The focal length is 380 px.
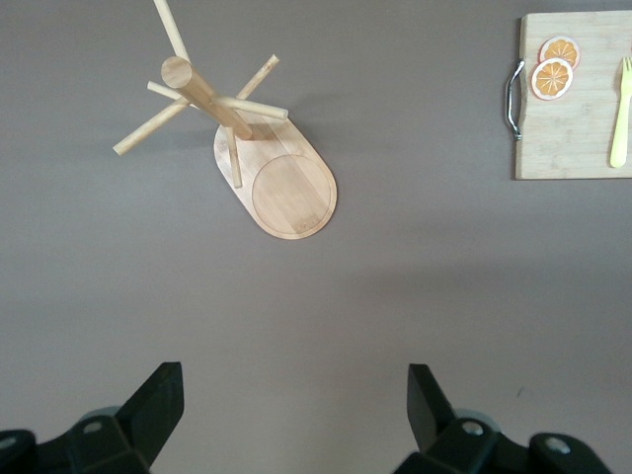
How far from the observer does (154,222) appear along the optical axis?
59.6cm

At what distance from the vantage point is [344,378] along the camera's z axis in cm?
62.9

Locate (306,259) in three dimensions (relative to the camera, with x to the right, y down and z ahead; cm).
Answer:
(-2.0, 2.8, 60.5)

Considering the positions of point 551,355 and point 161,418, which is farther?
point 551,355

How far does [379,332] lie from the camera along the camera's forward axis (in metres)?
0.620

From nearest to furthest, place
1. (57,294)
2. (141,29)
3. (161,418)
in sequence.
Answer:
(161,418) → (141,29) → (57,294)

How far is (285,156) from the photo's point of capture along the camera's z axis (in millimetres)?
576

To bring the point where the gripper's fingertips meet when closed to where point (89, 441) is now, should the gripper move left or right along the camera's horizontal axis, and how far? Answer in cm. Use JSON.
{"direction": "left", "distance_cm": 4.9}

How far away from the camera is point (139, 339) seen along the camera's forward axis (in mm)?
619

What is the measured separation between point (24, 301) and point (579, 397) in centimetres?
92.5

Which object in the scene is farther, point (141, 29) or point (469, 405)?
point (469, 405)

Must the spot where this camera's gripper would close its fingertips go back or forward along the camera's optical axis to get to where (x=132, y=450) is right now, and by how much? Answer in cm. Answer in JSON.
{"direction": "back", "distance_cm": 7.6}

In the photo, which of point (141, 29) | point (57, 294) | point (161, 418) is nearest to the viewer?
point (161, 418)

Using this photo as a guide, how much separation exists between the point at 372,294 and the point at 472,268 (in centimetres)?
16.5

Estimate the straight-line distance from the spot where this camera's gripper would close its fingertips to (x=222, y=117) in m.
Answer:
0.332

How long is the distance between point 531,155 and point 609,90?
145 millimetres

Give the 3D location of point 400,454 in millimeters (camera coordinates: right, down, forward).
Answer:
(138, 363, 646)

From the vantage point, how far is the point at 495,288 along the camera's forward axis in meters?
0.613

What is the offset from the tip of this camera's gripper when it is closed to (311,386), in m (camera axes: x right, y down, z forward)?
(-0.002, 0.178, 0.466)

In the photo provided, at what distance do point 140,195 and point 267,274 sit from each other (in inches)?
9.09

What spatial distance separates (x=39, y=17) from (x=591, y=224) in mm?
894

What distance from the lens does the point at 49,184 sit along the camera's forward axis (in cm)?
58.7

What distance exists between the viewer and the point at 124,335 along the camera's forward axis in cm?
61.8

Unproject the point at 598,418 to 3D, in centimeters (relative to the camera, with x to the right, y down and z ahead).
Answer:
(47.2, 29.9, 64.1)

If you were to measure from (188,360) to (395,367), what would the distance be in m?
0.340

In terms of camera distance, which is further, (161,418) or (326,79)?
(326,79)

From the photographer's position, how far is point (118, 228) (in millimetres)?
597
